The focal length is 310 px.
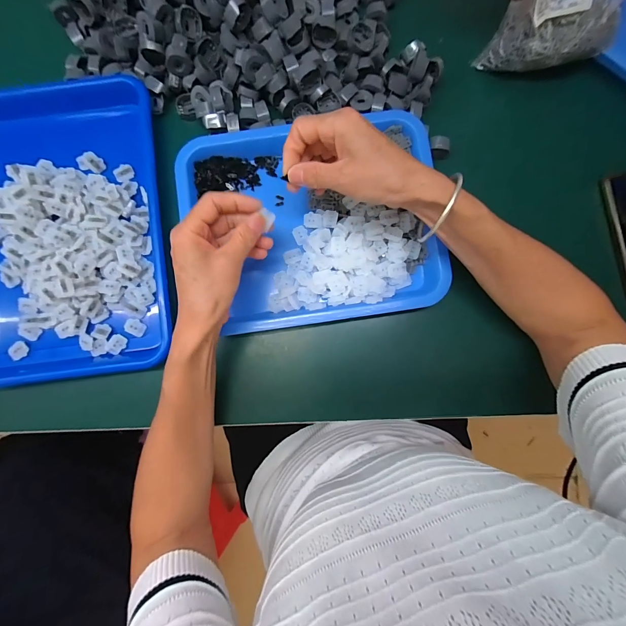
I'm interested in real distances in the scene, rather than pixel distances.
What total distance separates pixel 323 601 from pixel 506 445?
0.972 m

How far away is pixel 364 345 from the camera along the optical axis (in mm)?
607

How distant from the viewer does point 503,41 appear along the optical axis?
13.56 inches

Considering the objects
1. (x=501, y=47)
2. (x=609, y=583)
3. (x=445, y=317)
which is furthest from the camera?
(x=445, y=317)

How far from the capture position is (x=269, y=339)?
2.091ft

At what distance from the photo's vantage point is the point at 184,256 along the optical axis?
25.2 cm

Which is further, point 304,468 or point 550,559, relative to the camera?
point 304,468

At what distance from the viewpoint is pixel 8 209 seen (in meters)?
0.329

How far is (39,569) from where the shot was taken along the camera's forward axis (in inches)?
18.35

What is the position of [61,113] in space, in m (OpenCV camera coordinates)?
(-0.353, -0.280, 0.434)

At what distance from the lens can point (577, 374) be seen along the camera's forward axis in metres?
0.259

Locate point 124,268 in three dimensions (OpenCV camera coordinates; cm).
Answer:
(-20.7, -4.9, 33.8)

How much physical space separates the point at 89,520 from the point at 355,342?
56.1cm

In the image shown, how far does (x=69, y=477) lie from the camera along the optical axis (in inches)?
20.39

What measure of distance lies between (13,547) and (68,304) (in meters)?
0.443

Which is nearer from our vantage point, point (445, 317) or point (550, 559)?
point (550, 559)

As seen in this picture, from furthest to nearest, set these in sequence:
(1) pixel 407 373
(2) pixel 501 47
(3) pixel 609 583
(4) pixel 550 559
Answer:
(1) pixel 407 373
(2) pixel 501 47
(4) pixel 550 559
(3) pixel 609 583

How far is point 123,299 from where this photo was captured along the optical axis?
348 mm

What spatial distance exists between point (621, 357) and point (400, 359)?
33.7 cm

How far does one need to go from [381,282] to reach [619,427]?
217mm

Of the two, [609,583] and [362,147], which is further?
[362,147]

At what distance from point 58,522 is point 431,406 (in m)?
0.632

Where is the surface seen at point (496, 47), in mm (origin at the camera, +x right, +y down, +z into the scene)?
(207, -300, 349)
